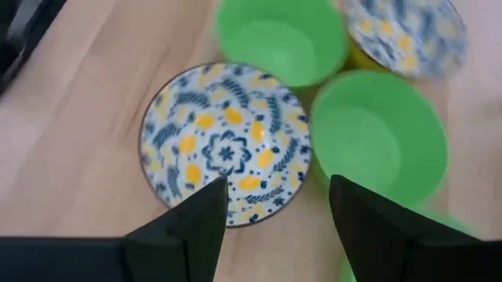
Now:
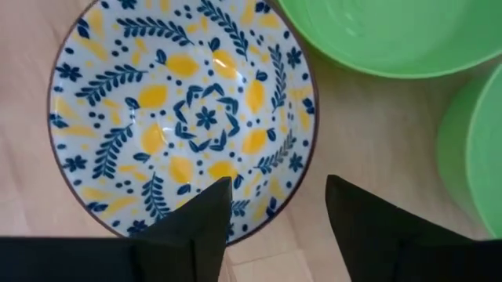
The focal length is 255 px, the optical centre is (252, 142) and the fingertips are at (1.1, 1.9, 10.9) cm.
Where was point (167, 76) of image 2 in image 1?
[219, 116]
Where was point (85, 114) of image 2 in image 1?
[169, 106]
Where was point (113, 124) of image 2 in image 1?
[174, 122]
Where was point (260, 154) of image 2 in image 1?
[250, 192]
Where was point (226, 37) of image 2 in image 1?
[269, 118]
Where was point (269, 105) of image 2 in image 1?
[271, 168]
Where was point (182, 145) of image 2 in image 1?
[201, 160]
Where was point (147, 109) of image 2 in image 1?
[196, 126]
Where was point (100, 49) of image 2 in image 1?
[203, 82]
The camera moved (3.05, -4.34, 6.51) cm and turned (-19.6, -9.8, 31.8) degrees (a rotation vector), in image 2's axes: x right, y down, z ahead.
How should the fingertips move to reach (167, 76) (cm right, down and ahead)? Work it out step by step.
Same point in image 1: (219, 116)
Lens distortion: small
With the camera's turn undone = (219, 116) rotated by (19.6, 9.8, -31.8) degrees = (226, 38)
Disparity in x = 226 - 167 = 59 px
Pixels from centre = 226 - 252 = -26 px
Depth = (focal length * move right - pixels from centre * move ahead) / disparity = (255 * 3.05 - (-26) * 6.51) / 59 = (777.75 - (-169.26)) / 59 = 947.01 / 59 = 16.1 cm
Right of the camera = (x - centre x) * depth / focal length = (167 - 252) * 16.1 / 255 = -5.4 cm
Down from the camera = (y - centre y) * depth / focal length = (76 - 142) * 16.1 / 255 = -4.2 cm
From the fingertips = (right, down, depth) - fingertips = (-5.4, -4.2, 16.1) - (1.1, 1.9, 10.9) = (-6.5, -6.1, 5.2) cm
Would closing now pinch that exact spot? no
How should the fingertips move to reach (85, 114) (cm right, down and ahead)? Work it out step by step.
Same point in image 1: (169, 106)
Lens distortion: small
With the camera's turn undone = (169, 106) rotated by (19.6, 9.8, -31.8) degrees = (178, 59)
Disparity in x = 178 - 85 = 93 px
Pixels from centre = 178 - 252 = -74 px
Depth = (focal length * move right - pixels from centre * move ahead) / disparity = (255 * 3.05 - (-74) * 6.51) / 93 = (777.75 - (-481.74)) / 93 = 1259.49 / 93 = 13.5 cm
Right of the camera = (x - centre x) * depth / focal length = (85 - 252) * 13.5 / 255 = -8.8 cm
Down from the camera = (y - centre y) * depth / focal length = (114 - 142) * 13.5 / 255 = -1.5 cm
From the fingertips = (right, down, depth) - fingertips = (-8.8, -1.5, 13.5) - (1.1, 1.9, 10.9) = (-9.9, -3.4, 2.6) cm
Would closing now pinch that exact spot? no
